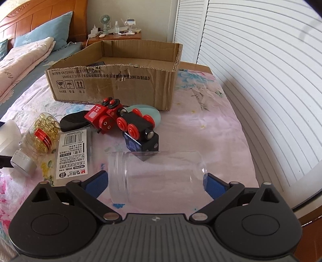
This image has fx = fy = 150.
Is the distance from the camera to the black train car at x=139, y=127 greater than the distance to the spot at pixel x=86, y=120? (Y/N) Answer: N
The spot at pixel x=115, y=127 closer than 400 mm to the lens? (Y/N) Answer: Y
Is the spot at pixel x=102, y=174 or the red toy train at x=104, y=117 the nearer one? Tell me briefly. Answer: The spot at pixel x=102, y=174.
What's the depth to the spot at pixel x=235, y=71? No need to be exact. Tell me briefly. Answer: About 423 mm.
